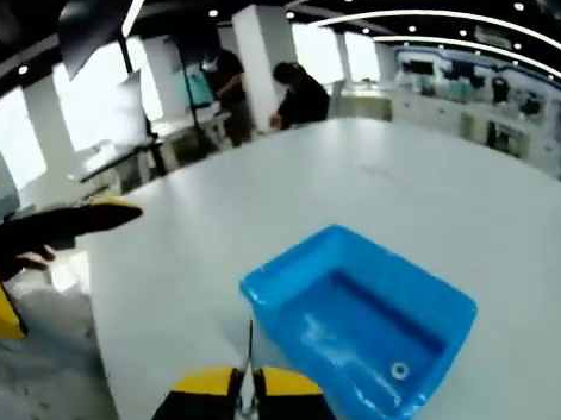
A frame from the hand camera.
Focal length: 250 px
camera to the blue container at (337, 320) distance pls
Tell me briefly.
From the viewpoint of this photo, the blue container at (337, 320) is 21 centimeters away.

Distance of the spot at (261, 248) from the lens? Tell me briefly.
The spot at (261, 248) is at a depth of 33 centimeters.

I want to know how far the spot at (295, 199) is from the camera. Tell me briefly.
The depth of the spot at (295, 199) is 44 centimeters.

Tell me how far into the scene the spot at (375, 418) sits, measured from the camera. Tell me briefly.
From the lens, the spot at (375, 418) is about 10 centimeters away.

